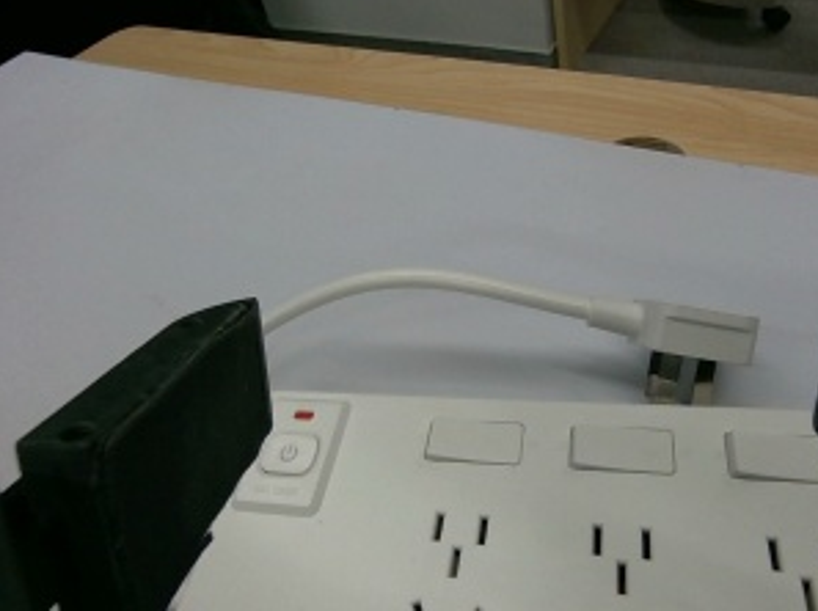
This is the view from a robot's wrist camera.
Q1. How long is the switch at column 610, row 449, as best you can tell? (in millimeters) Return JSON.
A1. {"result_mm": 29}

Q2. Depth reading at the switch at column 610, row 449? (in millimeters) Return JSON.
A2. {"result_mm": 174}

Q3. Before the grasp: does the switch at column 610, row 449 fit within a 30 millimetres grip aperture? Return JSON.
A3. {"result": true}

